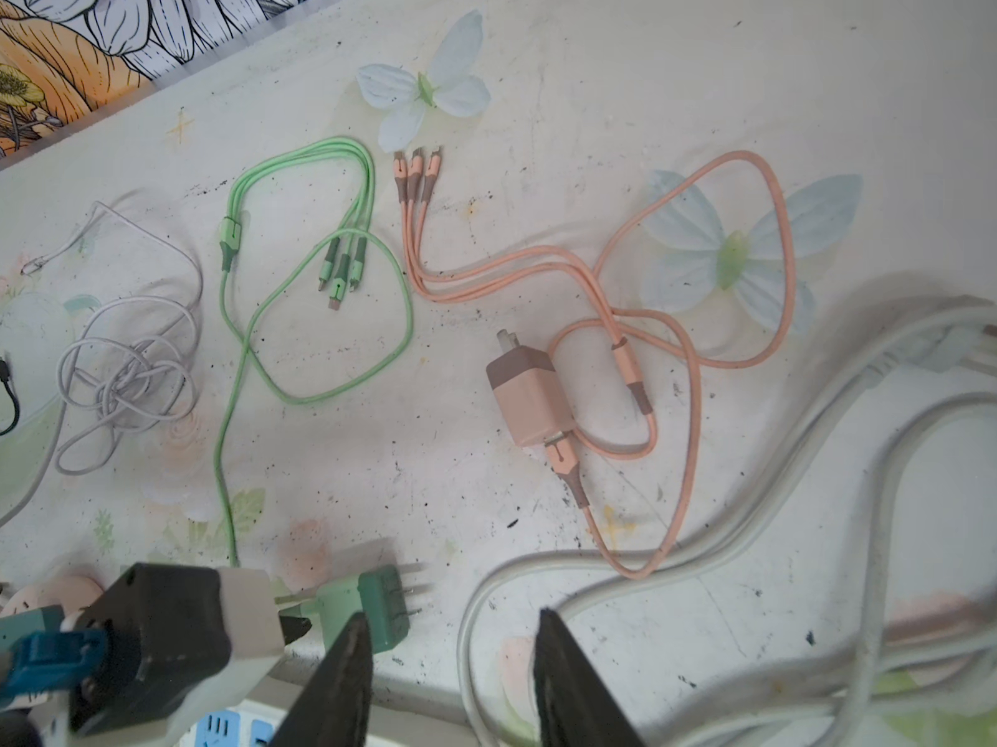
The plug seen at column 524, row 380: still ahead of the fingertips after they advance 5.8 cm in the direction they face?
Yep.
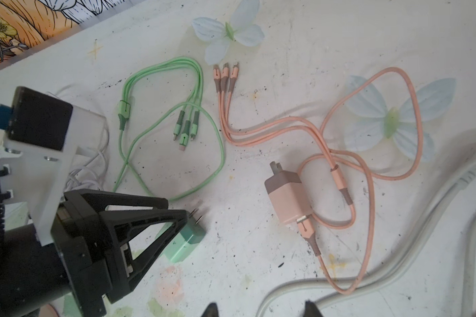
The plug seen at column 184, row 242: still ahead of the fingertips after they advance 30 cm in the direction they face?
Nope.
